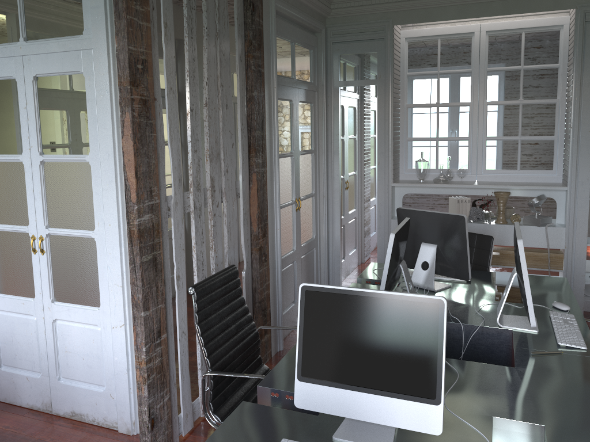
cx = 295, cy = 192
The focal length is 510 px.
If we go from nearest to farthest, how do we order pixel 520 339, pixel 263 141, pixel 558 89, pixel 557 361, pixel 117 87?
pixel 557 361 → pixel 520 339 → pixel 117 87 → pixel 263 141 → pixel 558 89

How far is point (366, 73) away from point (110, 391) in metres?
3.44

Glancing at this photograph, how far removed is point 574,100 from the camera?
4.20m

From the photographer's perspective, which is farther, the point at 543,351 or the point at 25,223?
the point at 25,223

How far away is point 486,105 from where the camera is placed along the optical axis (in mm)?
4762

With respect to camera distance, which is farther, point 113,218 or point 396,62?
point 396,62

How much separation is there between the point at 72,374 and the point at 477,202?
670 centimetres

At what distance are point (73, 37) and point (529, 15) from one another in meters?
3.87

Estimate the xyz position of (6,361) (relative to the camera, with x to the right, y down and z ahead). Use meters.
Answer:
(-1.86, 1.09, 3.29)

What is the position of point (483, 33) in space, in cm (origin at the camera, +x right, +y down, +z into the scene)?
(174, -147, 469)

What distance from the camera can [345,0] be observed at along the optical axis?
470 cm

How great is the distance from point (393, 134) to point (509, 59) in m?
1.24

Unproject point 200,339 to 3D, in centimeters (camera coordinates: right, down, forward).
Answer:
(-44, 67, 234)

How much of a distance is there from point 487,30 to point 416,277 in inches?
107

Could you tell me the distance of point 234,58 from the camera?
6428 mm

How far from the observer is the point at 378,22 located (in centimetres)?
470

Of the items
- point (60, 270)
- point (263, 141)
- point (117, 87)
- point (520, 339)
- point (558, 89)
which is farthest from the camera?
point (558, 89)

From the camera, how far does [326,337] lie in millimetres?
1689

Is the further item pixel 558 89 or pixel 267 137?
pixel 558 89

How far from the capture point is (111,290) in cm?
286

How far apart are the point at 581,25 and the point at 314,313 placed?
12.2 ft

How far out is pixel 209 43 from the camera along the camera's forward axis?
9.93ft

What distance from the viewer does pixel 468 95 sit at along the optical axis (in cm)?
484
